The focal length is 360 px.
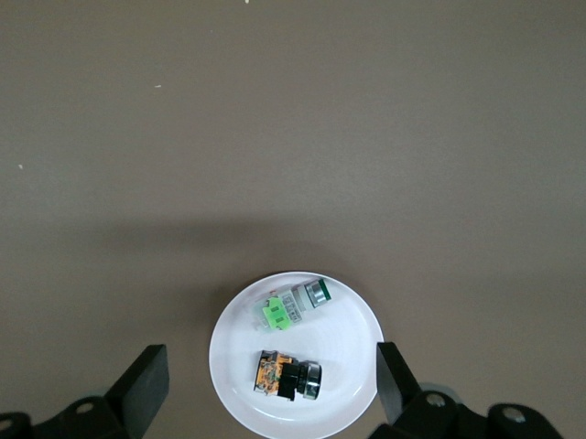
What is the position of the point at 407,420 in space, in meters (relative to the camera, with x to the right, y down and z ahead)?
(0.030, 0.054, 0.094)

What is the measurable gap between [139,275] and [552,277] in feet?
1.489

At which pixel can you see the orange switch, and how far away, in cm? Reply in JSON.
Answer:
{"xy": [287, 378], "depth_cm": 35.9}

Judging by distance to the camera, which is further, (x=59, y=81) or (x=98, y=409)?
(x=59, y=81)

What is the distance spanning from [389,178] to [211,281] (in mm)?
221

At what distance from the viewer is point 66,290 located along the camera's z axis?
37.8 cm

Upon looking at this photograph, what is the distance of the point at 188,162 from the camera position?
0.374 metres

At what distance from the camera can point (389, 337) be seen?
38.9cm

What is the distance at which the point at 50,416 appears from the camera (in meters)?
0.384

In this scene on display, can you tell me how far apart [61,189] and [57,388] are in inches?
8.52

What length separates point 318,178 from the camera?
14.91 inches

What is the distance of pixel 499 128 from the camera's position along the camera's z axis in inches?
15.00

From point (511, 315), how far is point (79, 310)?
47.5 cm

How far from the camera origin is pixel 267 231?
38.0cm

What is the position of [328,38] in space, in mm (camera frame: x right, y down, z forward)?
(35, -192, 372)

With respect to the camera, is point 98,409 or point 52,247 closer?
point 98,409

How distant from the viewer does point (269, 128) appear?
0.375 m
